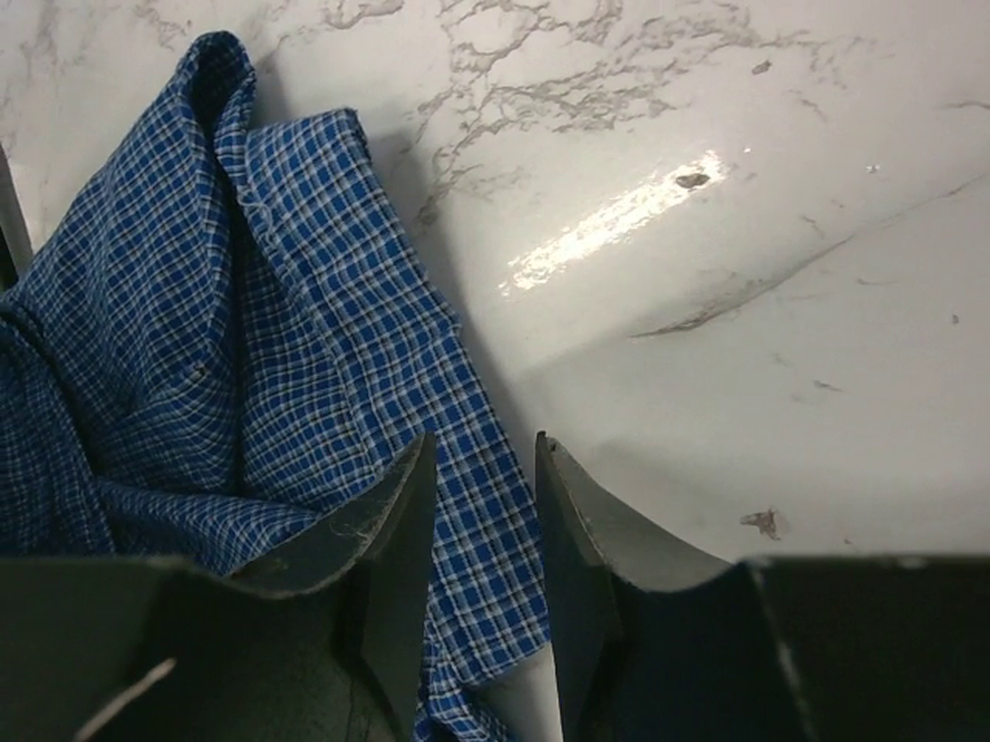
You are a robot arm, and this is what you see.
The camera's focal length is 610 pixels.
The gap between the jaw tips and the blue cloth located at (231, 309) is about 0.11 m.
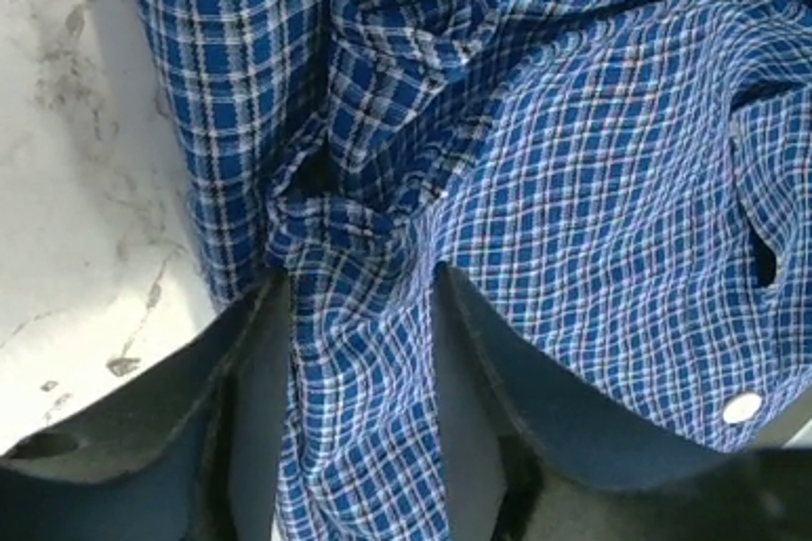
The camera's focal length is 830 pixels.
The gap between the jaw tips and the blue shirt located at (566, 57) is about 0.06 m.
